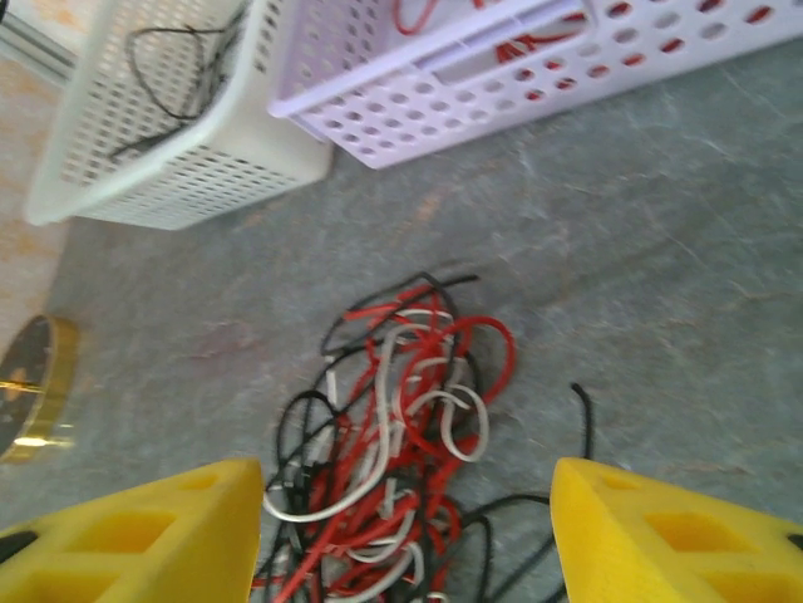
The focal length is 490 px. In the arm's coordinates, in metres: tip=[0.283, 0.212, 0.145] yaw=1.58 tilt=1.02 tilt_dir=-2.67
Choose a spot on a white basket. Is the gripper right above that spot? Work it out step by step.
White basket: at (239, 156)
Going straight down, the gripper lands at: (600, 496)
Offset right in the image ≈ -0.157 m
Offset up in the image ≈ 0.186 m
Image right, in the arm's axes = (cos(yaw), sin(yaw)) = (cos(1.58), sin(1.58)) = (-0.009, 1.000)
Image up, in the arm's axes = (-sin(yaw), cos(yaw)) = (-1.000, -0.009)
Move = offset right × image right + offset up × image up = -0.157 × (-0.009, 1.000) + 0.186 × (-1.000, -0.009) = (-0.185, -0.159) m
Goal = tip + move = (0.283, 0.212) + (-0.185, -0.159) = (0.098, 0.053) m
Length of the move = √((-0.185)² + (-0.159)²) = 0.244 m
Lined up (within 0.02 m)? 0.244 ≥ 0.02, so no
